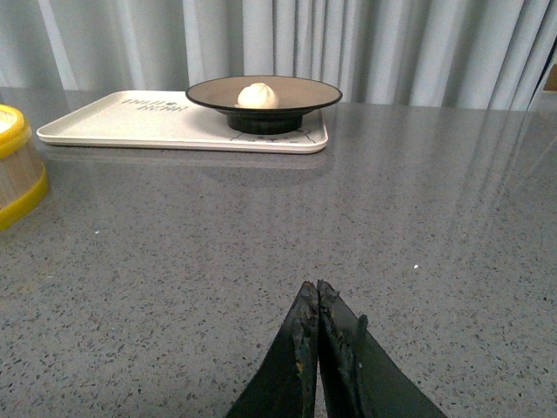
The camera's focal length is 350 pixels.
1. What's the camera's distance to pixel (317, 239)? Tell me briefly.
Close to 279 millimetres.
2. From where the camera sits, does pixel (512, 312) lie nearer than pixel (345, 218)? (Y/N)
Y
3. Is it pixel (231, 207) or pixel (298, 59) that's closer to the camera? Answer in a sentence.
That would be pixel (231, 207).
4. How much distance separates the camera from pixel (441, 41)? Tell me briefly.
618 millimetres.
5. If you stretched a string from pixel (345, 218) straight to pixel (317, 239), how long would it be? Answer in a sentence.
It comes to 45 millimetres.
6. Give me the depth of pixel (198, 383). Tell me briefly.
171 millimetres.
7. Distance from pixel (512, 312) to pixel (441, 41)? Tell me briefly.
Somewhere around 567 millimetres.
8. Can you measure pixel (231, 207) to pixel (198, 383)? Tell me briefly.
Around 174 millimetres.
